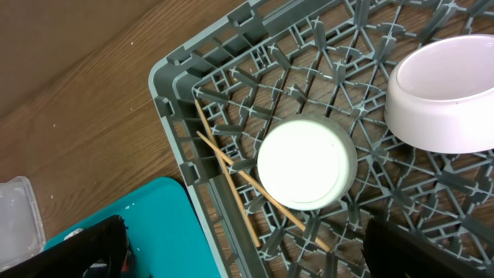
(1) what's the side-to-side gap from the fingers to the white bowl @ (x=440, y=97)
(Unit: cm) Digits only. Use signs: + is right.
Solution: 16.2
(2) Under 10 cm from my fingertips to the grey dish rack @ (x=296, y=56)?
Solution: no
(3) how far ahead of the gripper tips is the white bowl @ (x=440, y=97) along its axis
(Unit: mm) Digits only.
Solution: 132
